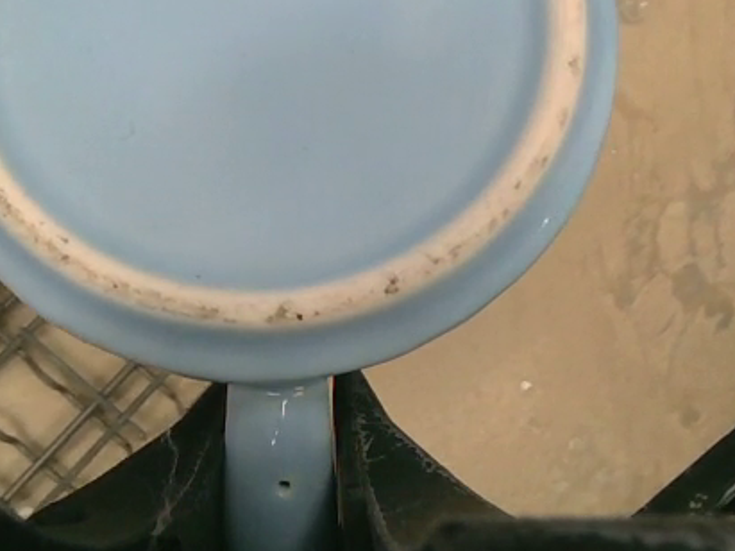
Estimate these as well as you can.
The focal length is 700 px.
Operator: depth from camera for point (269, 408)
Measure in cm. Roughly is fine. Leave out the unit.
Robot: 10
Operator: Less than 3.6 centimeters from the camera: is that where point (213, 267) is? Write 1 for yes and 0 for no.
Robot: 0
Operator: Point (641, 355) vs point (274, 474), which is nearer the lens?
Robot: point (274, 474)
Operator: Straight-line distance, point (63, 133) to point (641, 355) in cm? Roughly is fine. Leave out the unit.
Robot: 38
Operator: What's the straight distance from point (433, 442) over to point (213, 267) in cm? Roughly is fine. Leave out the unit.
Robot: 29
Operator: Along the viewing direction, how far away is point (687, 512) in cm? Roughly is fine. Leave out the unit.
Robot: 41
